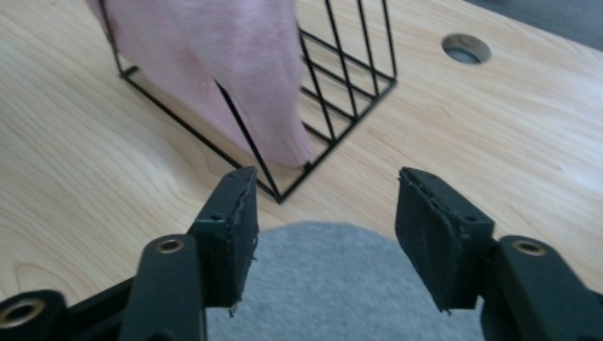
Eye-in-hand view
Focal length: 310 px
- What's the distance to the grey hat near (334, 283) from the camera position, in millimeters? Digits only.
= 182
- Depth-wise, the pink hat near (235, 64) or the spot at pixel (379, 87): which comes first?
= pink hat near (235, 64)
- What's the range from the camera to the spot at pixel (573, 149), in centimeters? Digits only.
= 24.8
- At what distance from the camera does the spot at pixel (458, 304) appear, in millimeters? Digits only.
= 71
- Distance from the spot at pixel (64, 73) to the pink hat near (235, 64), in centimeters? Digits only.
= 22.3
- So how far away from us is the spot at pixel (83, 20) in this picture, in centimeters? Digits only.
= 31.5
